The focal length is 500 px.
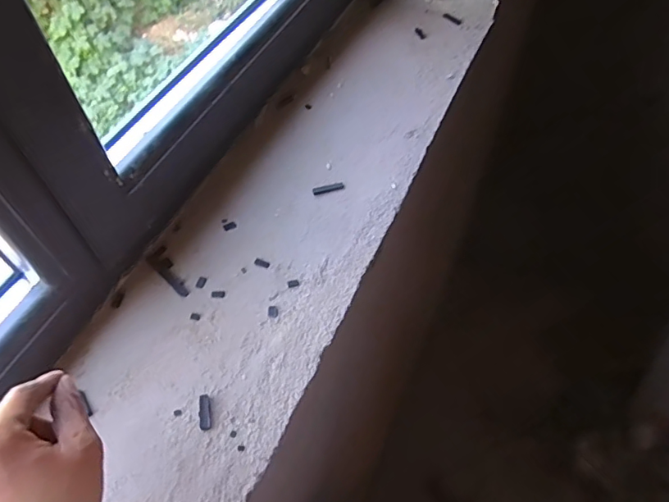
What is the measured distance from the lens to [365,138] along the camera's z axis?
2.219 ft

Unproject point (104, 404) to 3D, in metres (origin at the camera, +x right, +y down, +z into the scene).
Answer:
(-0.212, 0.141, 0.459)

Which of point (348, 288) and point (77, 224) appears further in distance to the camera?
point (348, 288)

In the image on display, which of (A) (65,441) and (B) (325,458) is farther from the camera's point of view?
(B) (325,458)

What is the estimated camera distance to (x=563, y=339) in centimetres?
223.3

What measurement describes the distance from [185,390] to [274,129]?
1.208ft

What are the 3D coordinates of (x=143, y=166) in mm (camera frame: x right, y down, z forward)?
(-191, -84, 500)

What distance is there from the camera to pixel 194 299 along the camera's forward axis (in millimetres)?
523

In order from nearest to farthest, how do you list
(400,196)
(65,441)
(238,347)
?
(65,441) < (238,347) < (400,196)

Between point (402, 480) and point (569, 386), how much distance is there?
868mm

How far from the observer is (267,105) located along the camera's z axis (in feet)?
2.298

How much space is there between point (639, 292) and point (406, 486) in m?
1.320

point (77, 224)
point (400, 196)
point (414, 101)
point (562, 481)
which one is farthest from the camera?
point (562, 481)

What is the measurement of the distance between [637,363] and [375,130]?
205.8 cm

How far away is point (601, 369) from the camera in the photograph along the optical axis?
2214 mm

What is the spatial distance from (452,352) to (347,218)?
1.896 metres

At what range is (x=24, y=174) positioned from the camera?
0.377 m

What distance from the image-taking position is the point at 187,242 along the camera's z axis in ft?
1.866

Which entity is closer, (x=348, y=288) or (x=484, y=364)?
(x=348, y=288)

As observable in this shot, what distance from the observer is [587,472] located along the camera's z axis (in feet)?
7.073

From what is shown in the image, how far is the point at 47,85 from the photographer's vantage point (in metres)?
0.367

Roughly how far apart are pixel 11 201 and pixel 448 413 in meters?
2.224

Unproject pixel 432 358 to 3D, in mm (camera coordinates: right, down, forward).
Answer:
(462, 504, 2351)
